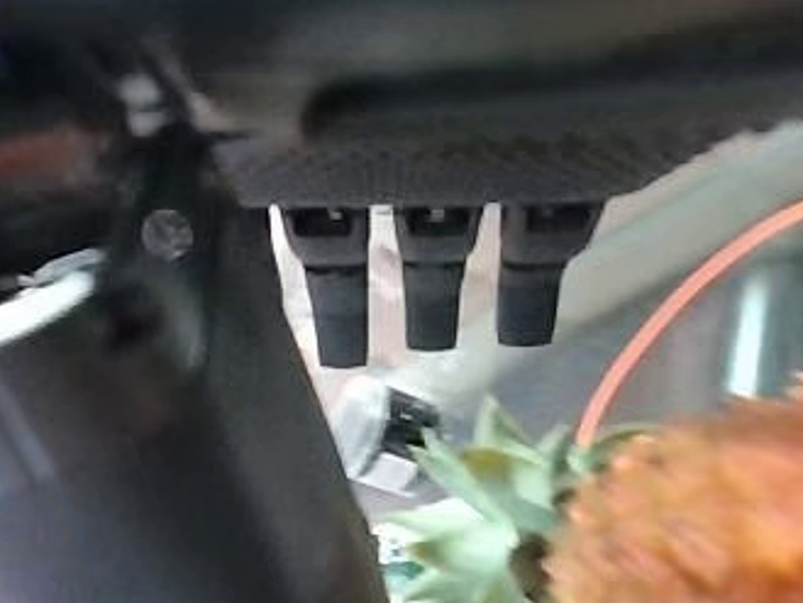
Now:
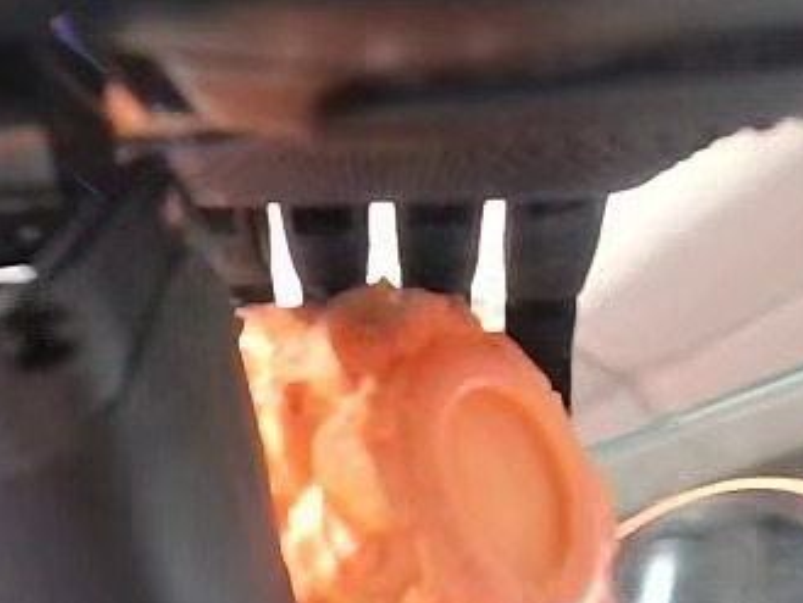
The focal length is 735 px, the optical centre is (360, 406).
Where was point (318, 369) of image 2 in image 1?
hidden
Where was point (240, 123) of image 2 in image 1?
on the gripper
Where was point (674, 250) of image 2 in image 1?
out of view
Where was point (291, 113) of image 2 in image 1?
on the gripper
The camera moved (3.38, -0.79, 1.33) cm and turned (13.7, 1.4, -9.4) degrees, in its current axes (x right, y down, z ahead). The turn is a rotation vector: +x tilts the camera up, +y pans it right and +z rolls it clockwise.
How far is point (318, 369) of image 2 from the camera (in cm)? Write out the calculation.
Same point in image 1: hidden, so can't triangulate
Depth ≈ 10.6 cm
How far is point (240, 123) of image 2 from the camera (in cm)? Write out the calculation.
Same point in image 1: it moves with the camera, so can't triangulate
Depth ≈ 6.0 cm
